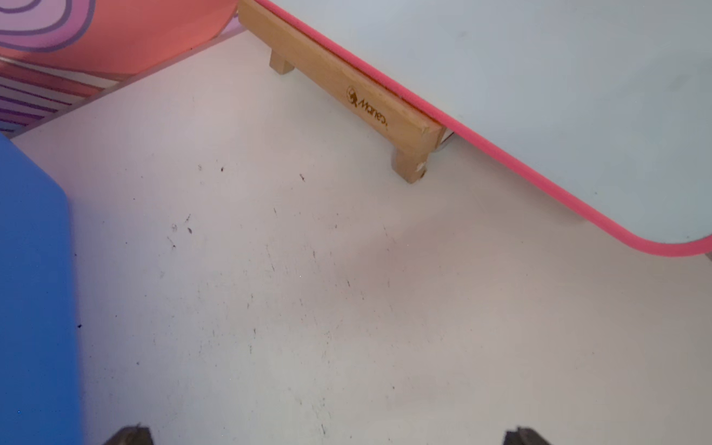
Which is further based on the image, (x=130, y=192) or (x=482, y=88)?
(x=130, y=192)

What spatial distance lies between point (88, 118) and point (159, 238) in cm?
17.1

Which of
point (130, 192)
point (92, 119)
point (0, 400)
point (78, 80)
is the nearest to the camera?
point (0, 400)

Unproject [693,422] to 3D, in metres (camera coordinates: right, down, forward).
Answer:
(0.172, 0.095, 0.192)

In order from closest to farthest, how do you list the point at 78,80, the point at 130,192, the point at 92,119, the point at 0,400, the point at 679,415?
the point at 0,400 < the point at 679,415 < the point at 130,192 < the point at 92,119 < the point at 78,80

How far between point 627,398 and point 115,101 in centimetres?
46.5

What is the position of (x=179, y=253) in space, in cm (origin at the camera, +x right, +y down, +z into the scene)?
(-13.7, 2.3, 27.2)

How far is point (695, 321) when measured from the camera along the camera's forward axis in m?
0.213

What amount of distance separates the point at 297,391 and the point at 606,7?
236mm

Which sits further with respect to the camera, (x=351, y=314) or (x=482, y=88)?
(x=351, y=314)

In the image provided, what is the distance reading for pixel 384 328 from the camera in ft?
0.753

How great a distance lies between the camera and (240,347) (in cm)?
23.6

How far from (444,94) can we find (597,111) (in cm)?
7.8

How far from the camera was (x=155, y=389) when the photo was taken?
9.07 inches

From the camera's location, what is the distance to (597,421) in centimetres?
19.6

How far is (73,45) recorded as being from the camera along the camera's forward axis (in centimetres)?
35.9

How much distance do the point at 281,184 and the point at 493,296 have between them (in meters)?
0.171

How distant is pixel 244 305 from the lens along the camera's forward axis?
24.8 centimetres

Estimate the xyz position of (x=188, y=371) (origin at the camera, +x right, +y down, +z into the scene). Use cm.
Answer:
(-11.3, 9.3, 23.3)

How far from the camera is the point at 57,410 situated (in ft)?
0.672

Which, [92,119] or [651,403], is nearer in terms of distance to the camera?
[651,403]

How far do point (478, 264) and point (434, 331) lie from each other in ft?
0.166

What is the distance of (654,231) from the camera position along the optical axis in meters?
0.175
